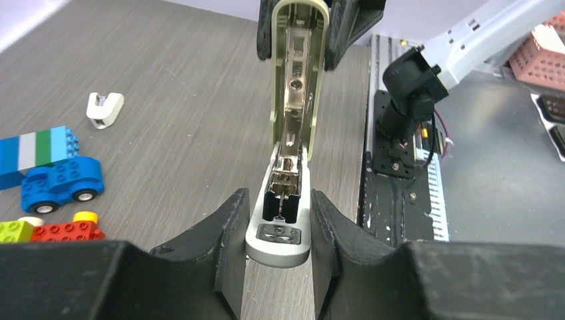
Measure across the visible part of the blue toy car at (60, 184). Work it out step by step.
Physical size ≈ 5.1 cm
Edge pixels: (55, 165), (65, 203)
Apparent size = √((65 - 55)² + (203 - 165)²) = 39 px
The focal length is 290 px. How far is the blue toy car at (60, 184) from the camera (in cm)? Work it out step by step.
Depth = focal length × physical size / apparent size = 290 × 5.1 / 39 = 37.9 cm
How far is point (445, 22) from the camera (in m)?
0.65
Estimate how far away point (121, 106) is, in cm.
49.5
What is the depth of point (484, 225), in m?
0.44
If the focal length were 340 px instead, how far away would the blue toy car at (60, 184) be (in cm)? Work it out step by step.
Depth = focal length × physical size / apparent size = 340 × 5.1 / 39 = 44.5 cm
